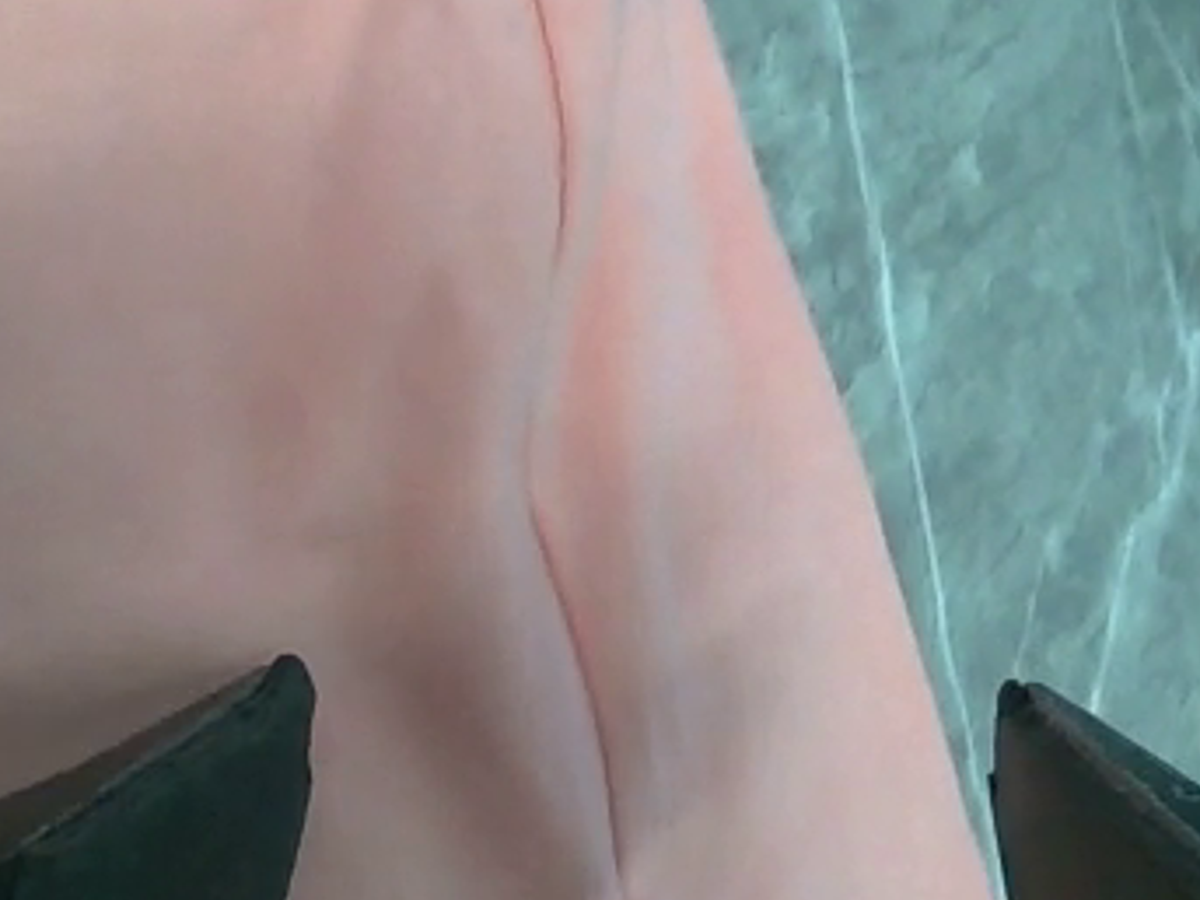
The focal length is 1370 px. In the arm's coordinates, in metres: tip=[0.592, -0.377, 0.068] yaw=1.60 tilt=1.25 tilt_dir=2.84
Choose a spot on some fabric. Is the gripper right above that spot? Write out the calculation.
Fabric: at (183, 239)
Where the gripper would land: (444, 731)
Gap right in the image: about -0.042 m
Gap up in the image: about 0.053 m
Image right, in the arm's axes = (cos(yaw), sin(yaw)) = (cos(1.60), sin(1.60)) = (-0.029, 1.000)
Image up, in the arm's axes = (-sin(yaw), cos(yaw)) = (-1.000, -0.029)
Move = gap right * image right + gap up * image up = -0.042 * (-0.029, 1.000) + 0.053 * (-1.000, -0.029) = (-0.052, -0.044) m
Target = tip + move = (0.592, -0.377) + (-0.052, -0.044) = (0.540, -0.421) m
Distance to move = sqrt((-0.052)^2 + (-0.044)^2) = 0.068 m
Lined up (within 0.02 m)? 0.068 >= 0.02, so no
